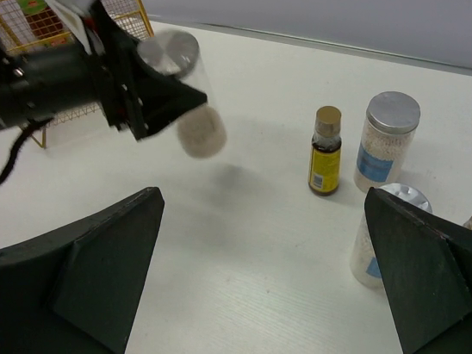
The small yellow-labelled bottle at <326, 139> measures 34 mm across.
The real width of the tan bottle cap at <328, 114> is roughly 27 mm.
